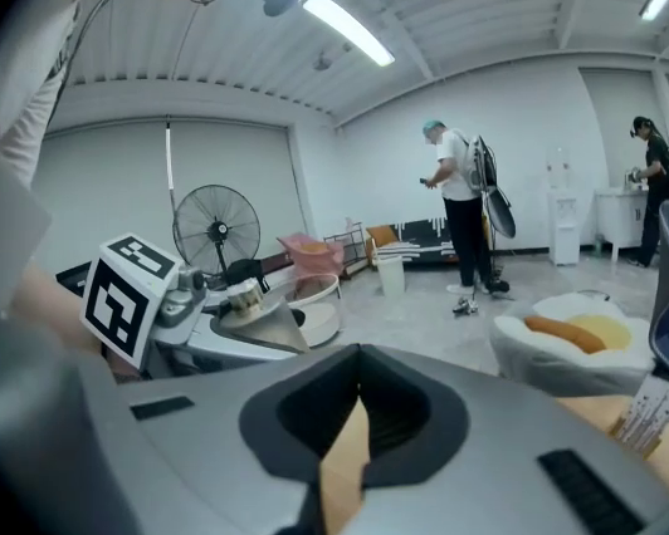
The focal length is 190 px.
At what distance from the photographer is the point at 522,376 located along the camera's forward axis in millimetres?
414

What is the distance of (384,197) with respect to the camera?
3064 mm

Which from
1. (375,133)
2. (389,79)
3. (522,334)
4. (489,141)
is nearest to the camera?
(522,334)

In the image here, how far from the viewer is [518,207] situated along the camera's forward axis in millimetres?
1733

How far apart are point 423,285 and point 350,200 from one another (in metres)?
2.311

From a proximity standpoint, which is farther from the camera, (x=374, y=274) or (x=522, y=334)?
(x=374, y=274)

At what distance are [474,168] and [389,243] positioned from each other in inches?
74.12

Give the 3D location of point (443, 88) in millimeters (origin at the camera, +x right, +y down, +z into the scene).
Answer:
(1502, -2638, 1767)

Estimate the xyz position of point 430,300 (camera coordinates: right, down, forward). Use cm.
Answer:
(90.3, 33.2, 164.0)

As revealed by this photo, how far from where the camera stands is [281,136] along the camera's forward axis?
2.654 metres

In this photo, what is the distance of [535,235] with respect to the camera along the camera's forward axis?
1674 mm

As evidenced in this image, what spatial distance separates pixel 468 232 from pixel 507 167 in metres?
1.556

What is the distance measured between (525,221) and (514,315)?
223.1 centimetres

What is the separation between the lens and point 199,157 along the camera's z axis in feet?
6.233

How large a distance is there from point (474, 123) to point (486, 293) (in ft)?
7.652

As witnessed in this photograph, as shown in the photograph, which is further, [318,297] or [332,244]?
[332,244]

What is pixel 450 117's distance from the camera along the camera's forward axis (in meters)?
1.897

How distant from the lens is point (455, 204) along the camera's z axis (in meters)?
1.296

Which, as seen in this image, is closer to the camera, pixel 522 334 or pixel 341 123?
pixel 522 334

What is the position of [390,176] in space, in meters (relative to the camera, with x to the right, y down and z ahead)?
(0.916, -1.542, 2.858)

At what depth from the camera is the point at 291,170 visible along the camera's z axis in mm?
2861

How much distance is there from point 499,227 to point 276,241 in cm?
272.4

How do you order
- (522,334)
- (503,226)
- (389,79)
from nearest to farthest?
1. (522,334)
2. (503,226)
3. (389,79)
